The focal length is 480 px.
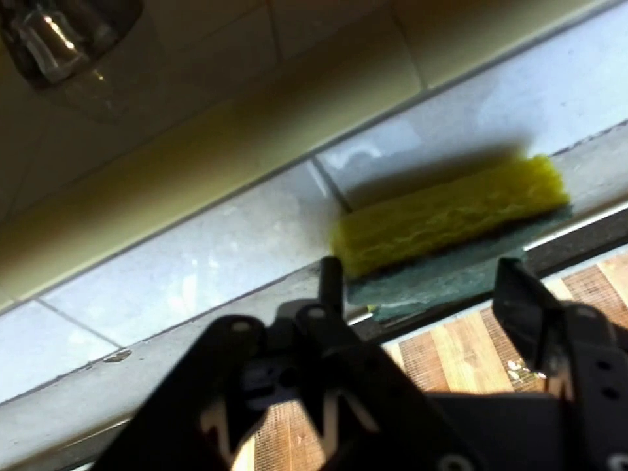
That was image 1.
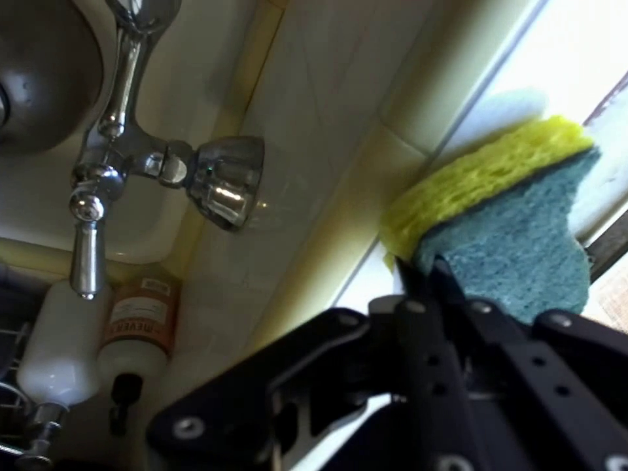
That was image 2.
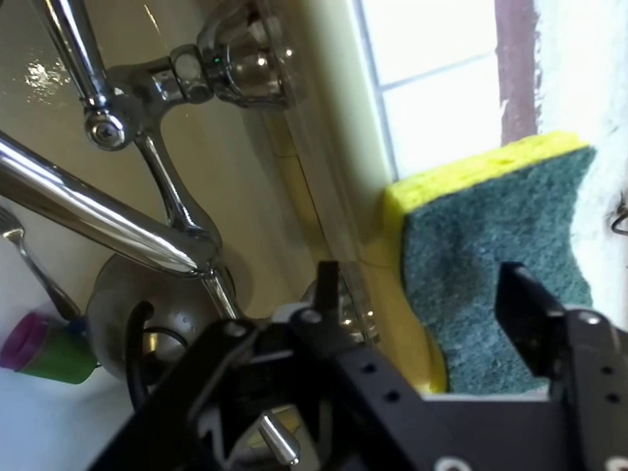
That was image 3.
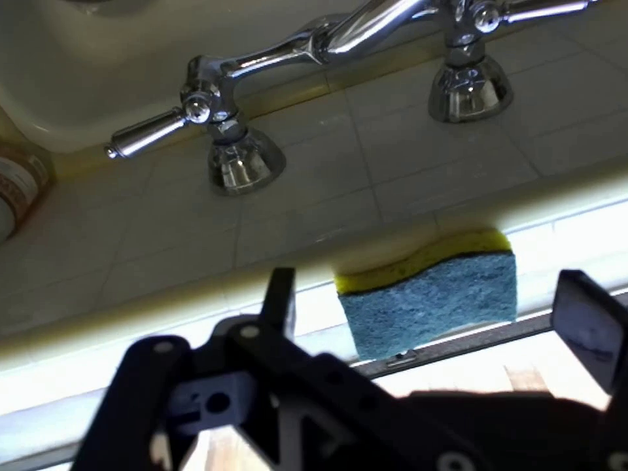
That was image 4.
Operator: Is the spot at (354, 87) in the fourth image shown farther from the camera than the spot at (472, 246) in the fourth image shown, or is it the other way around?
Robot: The spot at (354, 87) in the fourth image shown, by depth.
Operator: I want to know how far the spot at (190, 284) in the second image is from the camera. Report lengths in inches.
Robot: 19.9 inches, roughly.
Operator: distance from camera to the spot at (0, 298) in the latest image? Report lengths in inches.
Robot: Around 15.9 inches.
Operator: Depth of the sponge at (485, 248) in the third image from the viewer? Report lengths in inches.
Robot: Its depth is about 6.6 inches.
